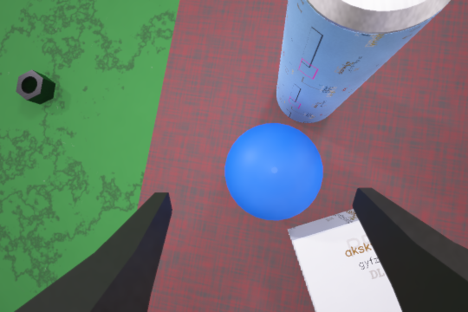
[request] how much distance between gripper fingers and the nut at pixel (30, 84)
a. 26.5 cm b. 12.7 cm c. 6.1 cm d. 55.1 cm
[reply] a
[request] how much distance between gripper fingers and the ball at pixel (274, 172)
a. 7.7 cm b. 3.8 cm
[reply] b
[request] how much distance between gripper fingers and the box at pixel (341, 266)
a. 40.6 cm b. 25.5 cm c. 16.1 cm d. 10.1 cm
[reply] d
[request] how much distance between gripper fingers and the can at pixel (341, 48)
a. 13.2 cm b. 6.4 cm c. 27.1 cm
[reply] b
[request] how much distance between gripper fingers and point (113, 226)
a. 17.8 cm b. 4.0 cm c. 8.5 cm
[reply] a
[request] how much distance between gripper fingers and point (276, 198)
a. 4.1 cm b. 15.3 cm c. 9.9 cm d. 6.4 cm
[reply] a
